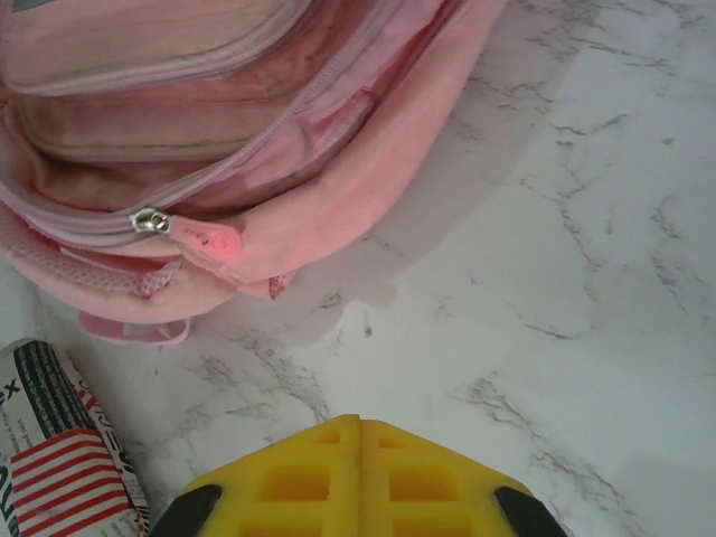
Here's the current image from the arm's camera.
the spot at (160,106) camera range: 201 mm.
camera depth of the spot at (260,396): 233 mm.
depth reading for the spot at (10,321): 326 mm.
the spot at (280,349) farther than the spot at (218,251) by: 61 mm.
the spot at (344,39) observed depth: 163 mm.
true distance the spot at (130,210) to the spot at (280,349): 100 mm.
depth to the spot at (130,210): 180 mm.
